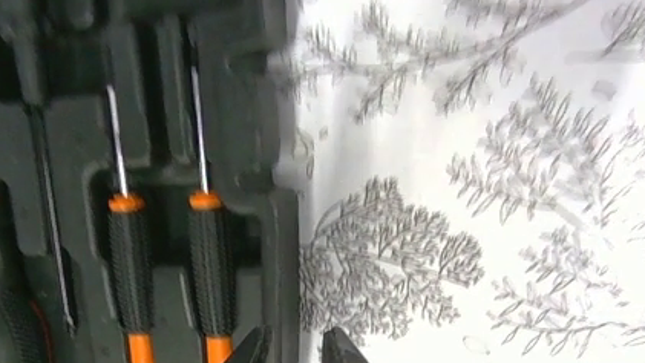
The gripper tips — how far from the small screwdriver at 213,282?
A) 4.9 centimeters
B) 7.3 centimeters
A
